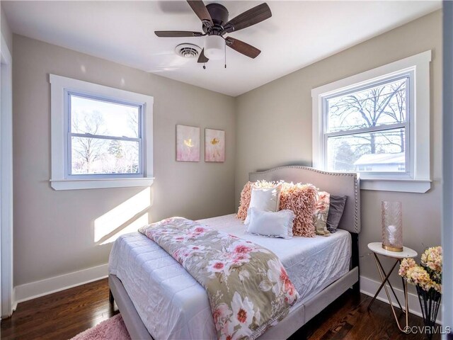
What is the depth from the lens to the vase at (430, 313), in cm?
161.1
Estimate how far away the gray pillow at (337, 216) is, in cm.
228.1
